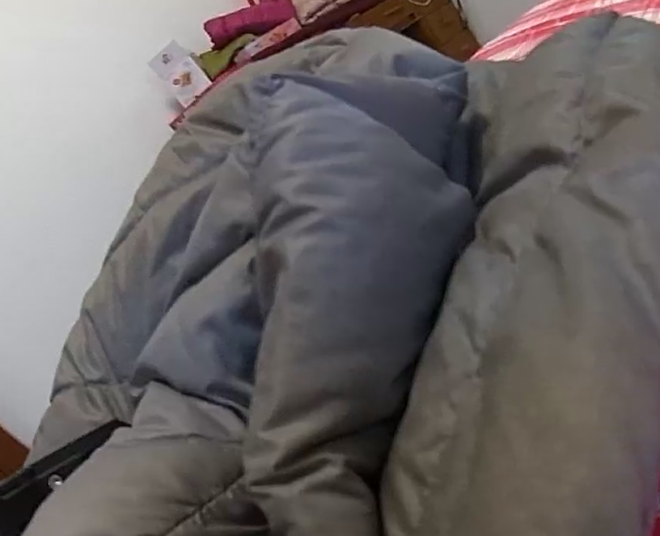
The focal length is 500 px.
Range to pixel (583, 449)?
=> about 0.06m
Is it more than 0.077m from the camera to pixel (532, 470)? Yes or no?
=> no
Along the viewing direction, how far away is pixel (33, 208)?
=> about 1.41m
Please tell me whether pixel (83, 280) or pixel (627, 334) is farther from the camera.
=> pixel (83, 280)
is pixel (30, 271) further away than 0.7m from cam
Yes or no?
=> yes
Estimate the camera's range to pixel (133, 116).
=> about 1.64m
